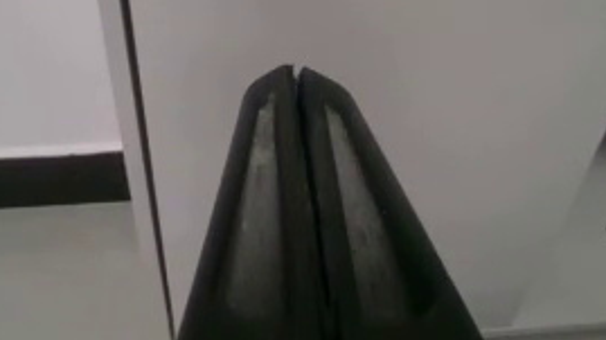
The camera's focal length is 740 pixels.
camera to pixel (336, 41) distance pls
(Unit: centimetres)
Approximately 31.0 centimetres.
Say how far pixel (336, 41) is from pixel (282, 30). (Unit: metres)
Approximately 0.025 metres.
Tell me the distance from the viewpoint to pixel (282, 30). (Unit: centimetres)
Approximately 30.1 centimetres.
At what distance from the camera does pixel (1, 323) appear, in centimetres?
Approximately 66.6 centimetres.
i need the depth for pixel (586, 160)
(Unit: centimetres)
Approximately 40.2 centimetres.
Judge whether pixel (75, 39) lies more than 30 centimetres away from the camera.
Yes.
